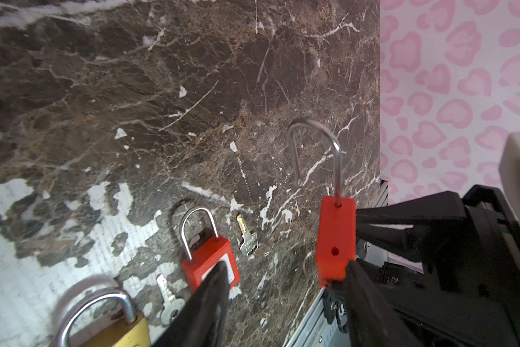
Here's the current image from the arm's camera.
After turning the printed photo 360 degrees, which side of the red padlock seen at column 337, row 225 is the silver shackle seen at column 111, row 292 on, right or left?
Left.
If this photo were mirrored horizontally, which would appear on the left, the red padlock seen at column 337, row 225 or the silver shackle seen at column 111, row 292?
The red padlock.
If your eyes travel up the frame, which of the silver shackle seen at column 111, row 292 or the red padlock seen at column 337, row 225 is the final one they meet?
The red padlock.
